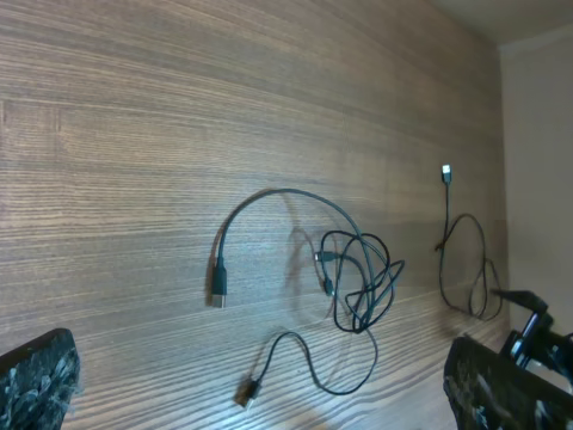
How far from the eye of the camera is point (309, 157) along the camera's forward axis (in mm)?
479

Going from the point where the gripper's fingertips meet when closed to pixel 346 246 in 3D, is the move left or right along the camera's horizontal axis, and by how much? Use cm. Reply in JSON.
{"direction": "right", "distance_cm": 8.6}

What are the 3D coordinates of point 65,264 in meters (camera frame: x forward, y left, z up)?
(0.292, 0.173, -0.039)

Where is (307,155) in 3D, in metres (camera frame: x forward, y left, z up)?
(0.477, -0.025, 0.072)

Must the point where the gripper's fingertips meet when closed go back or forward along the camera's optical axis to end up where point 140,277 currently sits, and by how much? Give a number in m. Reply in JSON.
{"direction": "forward", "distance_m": 0.238}

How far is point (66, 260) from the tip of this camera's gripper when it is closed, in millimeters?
259

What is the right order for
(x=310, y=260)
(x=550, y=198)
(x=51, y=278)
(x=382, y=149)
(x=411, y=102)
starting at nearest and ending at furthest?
(x=51, y=278) → (x=310, y=260) → (x=382, y=149) → (x=411, y=102) → (x=550, y=198)

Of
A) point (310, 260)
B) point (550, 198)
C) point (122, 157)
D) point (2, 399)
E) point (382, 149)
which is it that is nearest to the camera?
point (2, 399)

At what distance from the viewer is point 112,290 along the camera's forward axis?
316 mm

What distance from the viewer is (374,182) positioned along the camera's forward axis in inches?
22.34

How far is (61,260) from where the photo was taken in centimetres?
29.1

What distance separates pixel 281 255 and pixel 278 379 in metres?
0.140

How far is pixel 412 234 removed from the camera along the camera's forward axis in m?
0.633

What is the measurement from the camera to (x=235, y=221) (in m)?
0.403

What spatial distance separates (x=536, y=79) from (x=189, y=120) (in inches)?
32.84

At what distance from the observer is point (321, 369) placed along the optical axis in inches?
19.05

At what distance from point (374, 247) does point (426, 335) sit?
21.0 centimetres

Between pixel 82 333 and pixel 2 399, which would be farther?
pixel 82 333

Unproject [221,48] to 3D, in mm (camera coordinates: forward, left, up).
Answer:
(396, 67, 172)

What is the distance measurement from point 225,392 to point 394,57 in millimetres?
534

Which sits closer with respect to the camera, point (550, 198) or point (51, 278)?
point (51, 278)

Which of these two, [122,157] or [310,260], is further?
[310,260]

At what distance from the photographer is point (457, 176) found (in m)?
0.746

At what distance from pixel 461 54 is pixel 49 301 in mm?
810

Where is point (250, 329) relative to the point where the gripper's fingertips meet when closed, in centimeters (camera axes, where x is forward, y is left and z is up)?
(31.6, 3.3, -8.8)

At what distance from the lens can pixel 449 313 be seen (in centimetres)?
71.0

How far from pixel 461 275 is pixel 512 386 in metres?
0.736
